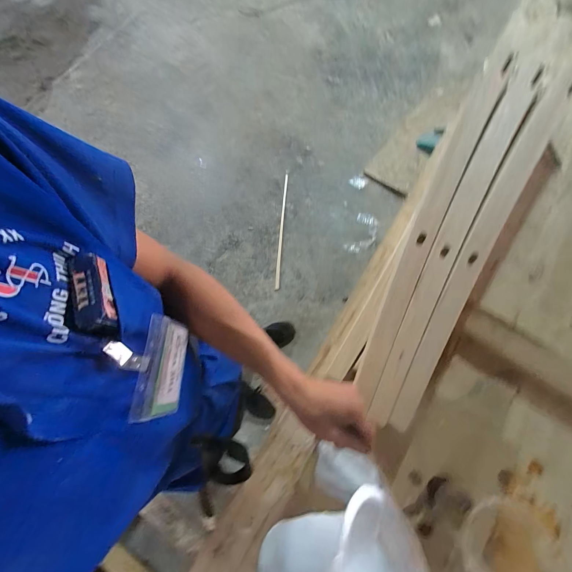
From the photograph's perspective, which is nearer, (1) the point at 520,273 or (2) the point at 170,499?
(1) the point at 520,273

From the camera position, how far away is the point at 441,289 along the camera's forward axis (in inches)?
17.21

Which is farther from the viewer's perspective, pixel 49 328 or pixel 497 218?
pixel 497 218

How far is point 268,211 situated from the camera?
1.557 meters

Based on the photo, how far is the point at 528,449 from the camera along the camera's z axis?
0.430 m

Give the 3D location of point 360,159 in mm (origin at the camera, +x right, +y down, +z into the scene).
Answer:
(438, -747, 1657)

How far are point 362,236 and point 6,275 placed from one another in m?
1.390

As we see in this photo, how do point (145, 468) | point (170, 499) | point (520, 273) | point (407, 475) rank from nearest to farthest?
point (145, 468) → point (407, 475) → point (520, 273) → point (170, 499)

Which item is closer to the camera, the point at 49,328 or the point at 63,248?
the point at 49,328

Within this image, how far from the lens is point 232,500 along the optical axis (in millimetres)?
445

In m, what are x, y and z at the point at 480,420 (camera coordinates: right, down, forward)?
(0.308, 0.213, 0.446)

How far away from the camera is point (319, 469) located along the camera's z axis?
432 millimetres

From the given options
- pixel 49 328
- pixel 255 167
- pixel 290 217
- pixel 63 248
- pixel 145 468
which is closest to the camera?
pixel 49 328

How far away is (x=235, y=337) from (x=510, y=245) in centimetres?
53.2

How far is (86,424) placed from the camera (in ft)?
0.692

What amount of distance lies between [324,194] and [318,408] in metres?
1.354

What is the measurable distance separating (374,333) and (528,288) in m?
0.301

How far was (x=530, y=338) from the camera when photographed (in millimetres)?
454

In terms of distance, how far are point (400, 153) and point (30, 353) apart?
5.698 ft

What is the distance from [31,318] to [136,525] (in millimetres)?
1225

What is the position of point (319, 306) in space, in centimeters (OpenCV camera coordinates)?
(16.2, 9.8, 135.6)

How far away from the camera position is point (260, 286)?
4.549 ft

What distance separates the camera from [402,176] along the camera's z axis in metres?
1.465
